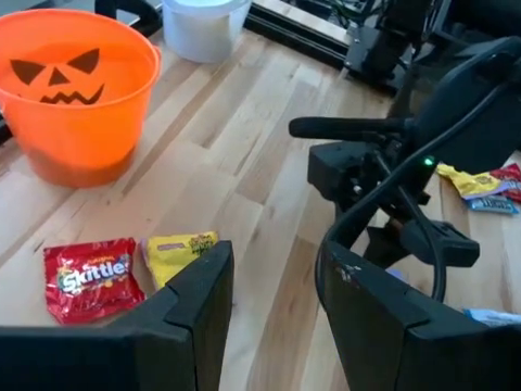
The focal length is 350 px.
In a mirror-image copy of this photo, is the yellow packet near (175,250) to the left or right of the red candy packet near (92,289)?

Left

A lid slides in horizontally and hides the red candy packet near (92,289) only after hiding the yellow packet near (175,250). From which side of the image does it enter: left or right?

Right

